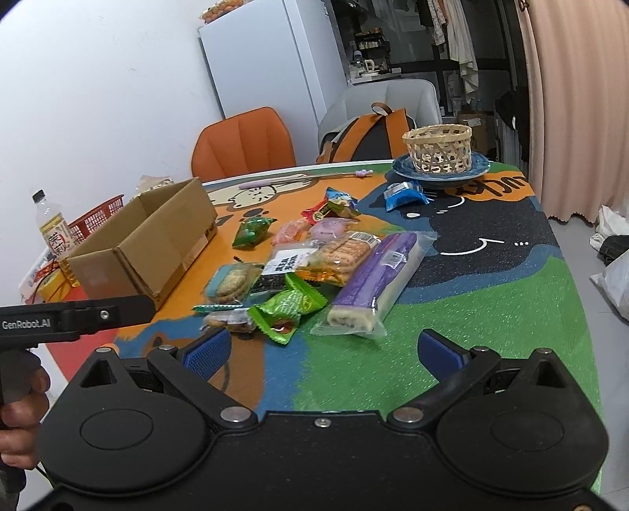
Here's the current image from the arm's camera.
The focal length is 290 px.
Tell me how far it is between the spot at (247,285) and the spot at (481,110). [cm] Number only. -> 325
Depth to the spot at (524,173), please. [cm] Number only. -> 142
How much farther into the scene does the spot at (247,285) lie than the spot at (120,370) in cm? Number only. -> 24
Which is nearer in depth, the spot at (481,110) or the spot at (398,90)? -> spot at (398,90)
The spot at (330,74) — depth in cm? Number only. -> 118
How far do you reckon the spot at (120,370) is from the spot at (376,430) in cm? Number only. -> 7
